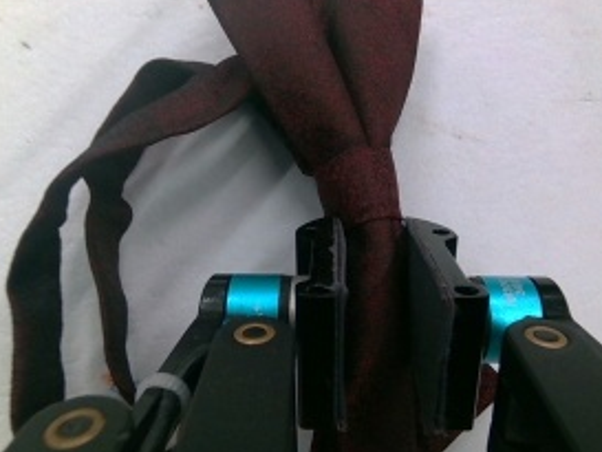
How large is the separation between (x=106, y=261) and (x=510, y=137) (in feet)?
0.361

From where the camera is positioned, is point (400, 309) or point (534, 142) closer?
point (400, 309)

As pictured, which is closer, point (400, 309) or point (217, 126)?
point (400, 309)

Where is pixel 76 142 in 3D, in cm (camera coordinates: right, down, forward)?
(-5.7, -2.1, 12.4)

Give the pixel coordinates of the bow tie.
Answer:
(356, 137)

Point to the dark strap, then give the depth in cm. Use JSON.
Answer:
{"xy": [38, 285], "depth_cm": 11.5}

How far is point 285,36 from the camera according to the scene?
97 mm

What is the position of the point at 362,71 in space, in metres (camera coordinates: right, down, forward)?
(0.013, -0.032, 0.100)

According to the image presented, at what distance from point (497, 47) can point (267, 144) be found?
73mm

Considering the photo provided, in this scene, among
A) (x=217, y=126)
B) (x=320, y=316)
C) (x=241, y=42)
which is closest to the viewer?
(x=320, y=316)

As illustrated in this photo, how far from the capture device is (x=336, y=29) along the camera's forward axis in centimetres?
10.2

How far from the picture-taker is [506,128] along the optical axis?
0.131 metres

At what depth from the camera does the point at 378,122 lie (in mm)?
99

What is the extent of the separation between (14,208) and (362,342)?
0.090 metres

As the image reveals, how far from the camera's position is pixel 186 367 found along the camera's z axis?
0.236 feet

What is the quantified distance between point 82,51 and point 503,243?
122 mm

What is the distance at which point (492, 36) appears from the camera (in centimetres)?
13.8

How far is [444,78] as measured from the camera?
13.4 centimetres

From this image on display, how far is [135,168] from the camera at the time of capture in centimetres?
12.2
